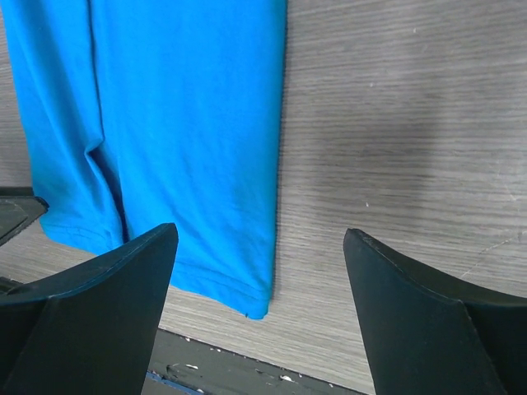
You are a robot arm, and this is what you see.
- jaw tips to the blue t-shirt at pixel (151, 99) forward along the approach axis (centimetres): 9.5
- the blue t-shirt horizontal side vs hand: left
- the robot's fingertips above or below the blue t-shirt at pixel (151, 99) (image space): below
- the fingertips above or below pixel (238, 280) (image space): above
